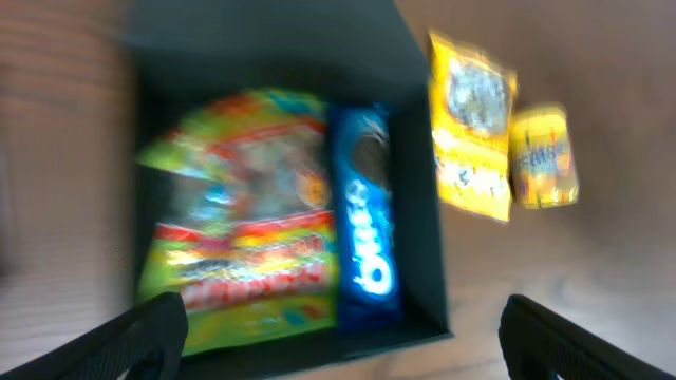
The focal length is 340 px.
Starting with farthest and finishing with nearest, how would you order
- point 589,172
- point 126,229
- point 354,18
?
point 589,172, point 354,18, point 126,229

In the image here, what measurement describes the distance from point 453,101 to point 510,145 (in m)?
0.085

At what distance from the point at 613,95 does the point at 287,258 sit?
1.676ft

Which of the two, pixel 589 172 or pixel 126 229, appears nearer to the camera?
pixel 126 229

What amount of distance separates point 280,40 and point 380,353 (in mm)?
201

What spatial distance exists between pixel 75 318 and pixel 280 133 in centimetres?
17.7

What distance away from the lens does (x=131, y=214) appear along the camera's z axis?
23.1 centimetres

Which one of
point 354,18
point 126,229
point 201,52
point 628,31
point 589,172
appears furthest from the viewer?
point 628,31

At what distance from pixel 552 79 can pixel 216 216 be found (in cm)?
43.0

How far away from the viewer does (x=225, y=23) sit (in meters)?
0.200

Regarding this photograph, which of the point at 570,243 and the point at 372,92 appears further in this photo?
the point at 570,243

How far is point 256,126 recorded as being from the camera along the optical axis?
0.791ft

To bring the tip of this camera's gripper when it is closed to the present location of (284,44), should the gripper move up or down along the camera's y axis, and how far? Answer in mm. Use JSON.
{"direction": "up", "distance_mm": 122}

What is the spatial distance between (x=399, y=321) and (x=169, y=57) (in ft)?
0.759

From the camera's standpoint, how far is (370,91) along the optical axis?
9.85 inches

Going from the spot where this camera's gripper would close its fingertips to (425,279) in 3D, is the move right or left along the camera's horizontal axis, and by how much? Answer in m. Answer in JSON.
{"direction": "right", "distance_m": 0.062}

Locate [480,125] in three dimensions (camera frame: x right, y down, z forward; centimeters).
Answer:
(13.3, -6.2, 32.6)

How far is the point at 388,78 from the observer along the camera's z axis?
23.3 centimetres

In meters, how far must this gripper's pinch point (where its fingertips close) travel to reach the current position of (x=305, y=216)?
0.162

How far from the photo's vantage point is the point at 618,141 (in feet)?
1.530

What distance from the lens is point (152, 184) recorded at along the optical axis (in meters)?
0.225

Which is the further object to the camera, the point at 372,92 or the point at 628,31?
the point at 628,31

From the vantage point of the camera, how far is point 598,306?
0.411 metres

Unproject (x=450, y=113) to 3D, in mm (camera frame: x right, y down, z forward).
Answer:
(102, -71, 317)

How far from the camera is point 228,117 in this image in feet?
0.769

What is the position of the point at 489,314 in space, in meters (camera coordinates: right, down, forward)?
(0.150, 0.125, 0.344)

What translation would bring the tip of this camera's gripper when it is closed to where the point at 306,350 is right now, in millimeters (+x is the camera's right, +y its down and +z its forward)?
(-20, 67, 119)
